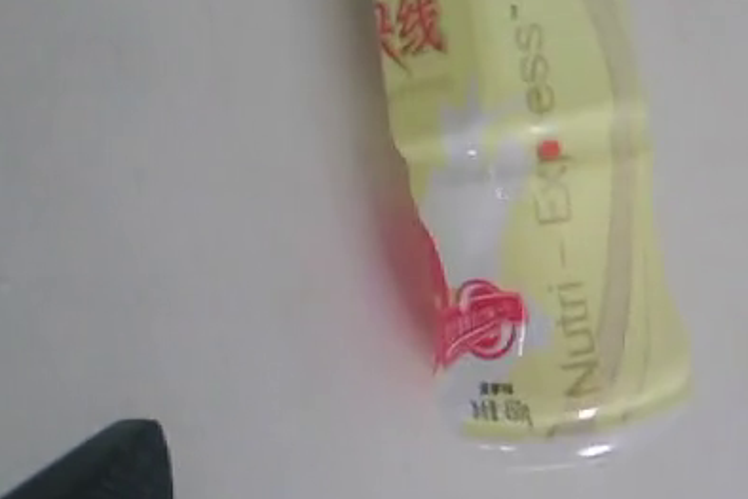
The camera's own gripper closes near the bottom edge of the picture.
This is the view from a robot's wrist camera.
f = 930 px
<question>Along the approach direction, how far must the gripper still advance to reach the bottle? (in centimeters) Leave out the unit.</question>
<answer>9.8</answer>
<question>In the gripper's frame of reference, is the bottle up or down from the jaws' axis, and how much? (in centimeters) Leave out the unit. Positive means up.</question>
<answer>1.7</answer>
